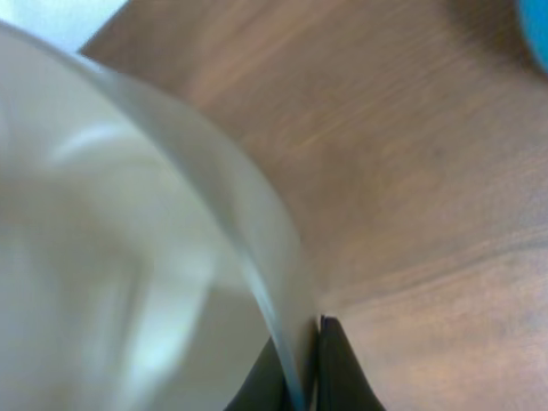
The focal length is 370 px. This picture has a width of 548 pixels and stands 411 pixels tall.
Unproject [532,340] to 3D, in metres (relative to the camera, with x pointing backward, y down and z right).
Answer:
(-0.311, 0.120, 0.229)

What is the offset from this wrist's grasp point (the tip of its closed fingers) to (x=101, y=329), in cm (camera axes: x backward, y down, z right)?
(-6.7, 1.8, -7.9)

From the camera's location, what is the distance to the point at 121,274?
0.533 ft

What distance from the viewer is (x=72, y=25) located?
447 mm

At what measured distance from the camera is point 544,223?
0.292 metres

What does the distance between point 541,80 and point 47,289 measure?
0.353m

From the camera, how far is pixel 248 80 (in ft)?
1.260

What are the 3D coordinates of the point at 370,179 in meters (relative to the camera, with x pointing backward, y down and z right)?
(-0.347, -0.024, 0.092)

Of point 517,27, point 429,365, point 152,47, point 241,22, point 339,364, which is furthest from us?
point 152,47

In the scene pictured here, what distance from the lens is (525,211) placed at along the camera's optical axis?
297 mm

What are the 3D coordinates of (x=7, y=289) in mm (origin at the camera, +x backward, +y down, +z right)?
(-155, 34, -107)

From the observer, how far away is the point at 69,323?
0.160 metres

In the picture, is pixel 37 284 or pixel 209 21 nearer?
pixel 37 284

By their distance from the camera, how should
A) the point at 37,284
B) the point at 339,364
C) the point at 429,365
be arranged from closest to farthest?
1. the point at 339,364
2. the point at 37,284
3. the point at 429,365

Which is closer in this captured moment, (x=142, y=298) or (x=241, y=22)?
(x=142, y=298)

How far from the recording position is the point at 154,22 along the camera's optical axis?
42.2cm

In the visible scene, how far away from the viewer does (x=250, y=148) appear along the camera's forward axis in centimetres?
39.6

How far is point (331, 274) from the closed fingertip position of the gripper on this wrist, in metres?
0.294

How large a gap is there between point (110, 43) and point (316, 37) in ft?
0.860

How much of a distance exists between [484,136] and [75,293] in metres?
0.311

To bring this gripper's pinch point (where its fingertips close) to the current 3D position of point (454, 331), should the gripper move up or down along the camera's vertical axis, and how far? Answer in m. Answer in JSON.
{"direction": "down", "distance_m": 0.085}

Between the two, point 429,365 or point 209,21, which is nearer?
point 429,365

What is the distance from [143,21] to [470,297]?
0.452 m

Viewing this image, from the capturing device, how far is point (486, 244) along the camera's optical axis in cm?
31.4

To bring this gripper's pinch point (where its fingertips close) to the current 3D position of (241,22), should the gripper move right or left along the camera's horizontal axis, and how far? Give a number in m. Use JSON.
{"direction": "left", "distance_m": 0.038}

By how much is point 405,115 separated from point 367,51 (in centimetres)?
6.8
